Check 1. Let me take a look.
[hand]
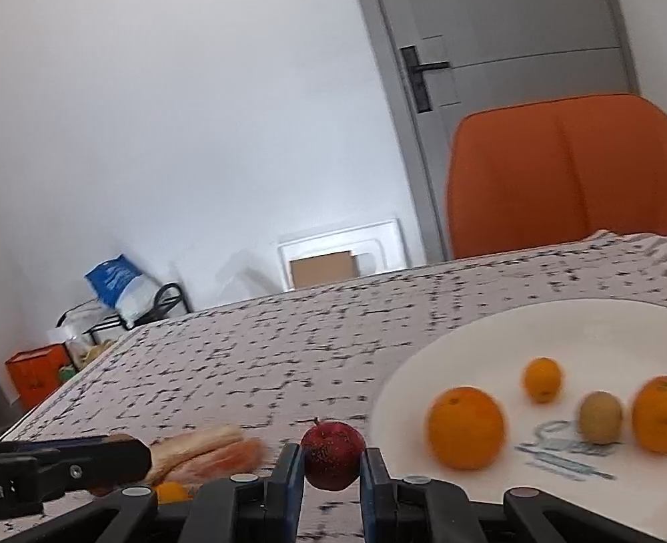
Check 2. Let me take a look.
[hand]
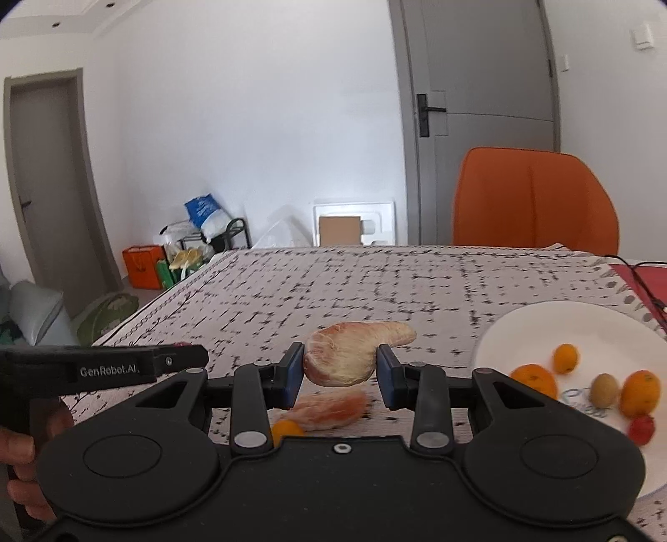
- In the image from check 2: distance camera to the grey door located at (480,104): 1.32 m.
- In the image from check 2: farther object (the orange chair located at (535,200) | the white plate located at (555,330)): The orange chair.
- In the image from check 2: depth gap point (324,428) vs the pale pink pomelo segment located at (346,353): 0.07 m.
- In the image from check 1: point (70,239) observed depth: 2.13 m.
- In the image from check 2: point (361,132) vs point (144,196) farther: Point (144,196).
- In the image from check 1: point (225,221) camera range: 1.94 m.
